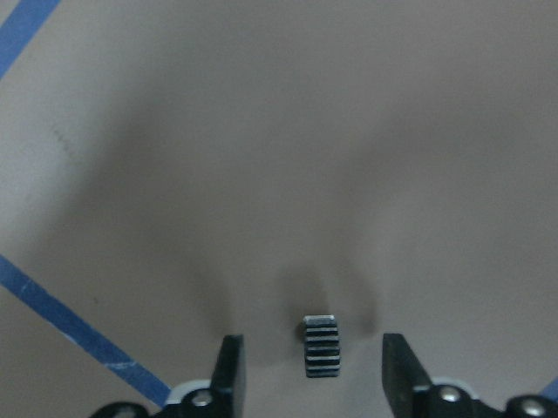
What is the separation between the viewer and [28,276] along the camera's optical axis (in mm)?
158

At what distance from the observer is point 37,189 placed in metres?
0.15

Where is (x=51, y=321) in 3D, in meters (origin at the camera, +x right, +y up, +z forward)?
(-0.092, -0.045, 0.161)

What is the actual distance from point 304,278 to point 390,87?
0.08 meters

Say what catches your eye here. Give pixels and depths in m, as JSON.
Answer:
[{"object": "small dark toothed bearing gear", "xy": [322, 347], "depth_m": 0.146}]

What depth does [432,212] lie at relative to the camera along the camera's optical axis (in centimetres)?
15.4

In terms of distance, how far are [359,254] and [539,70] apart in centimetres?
9.3

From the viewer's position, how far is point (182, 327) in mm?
162

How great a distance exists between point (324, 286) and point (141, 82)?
0.335 ft

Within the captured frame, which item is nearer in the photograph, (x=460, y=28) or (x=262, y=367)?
(x=460, y=28)

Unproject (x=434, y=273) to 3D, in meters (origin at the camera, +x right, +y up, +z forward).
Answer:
(0.060, -0.025, 0.159)

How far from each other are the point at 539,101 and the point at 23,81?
186mm

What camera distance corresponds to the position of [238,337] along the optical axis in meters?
0.15

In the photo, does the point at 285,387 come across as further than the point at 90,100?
Yes

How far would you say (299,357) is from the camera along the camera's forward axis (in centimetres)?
13.9

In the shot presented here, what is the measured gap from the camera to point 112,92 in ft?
0.47

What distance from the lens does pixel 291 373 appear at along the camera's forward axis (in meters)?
0.17
